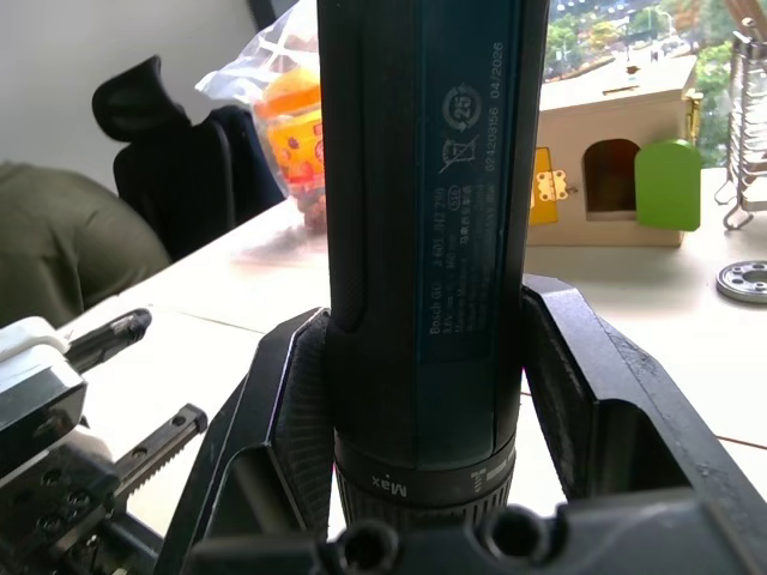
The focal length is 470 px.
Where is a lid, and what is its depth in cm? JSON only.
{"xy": [294, 90], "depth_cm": 50.0}
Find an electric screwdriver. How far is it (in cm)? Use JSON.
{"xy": [433, 80], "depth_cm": 6.1}
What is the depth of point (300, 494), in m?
0.07
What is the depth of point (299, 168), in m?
0.55
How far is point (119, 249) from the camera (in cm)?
78.8
